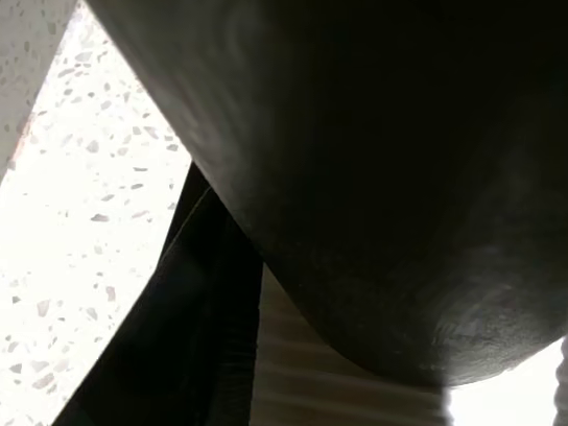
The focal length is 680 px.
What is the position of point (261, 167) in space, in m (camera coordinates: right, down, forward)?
(-0.002, -0.004, 0.061)

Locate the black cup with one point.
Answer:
[444,102]

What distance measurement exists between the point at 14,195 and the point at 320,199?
0.19m

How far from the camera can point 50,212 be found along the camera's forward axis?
22.5cm

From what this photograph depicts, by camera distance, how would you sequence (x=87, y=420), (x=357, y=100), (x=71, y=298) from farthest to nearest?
(x=71, y=298)
(x=87, y=420)
(x=357, y=100)

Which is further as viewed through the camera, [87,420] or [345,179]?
[87,420]

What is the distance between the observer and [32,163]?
23.5 cm

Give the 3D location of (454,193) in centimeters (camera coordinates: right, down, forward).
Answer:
(1.4, -0.2, 5.3)

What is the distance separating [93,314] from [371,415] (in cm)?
11.3

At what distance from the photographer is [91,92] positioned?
0.24 meters

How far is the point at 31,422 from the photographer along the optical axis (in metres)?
0.20

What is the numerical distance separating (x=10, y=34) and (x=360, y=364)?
0.17 metres

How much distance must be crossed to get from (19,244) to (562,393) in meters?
0.17

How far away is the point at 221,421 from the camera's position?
0.286 feet

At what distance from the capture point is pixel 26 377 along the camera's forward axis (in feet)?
0.66

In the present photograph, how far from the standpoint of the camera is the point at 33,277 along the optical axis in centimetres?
21.6

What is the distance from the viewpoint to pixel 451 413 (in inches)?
4.61

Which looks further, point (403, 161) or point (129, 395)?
point (129, 395)
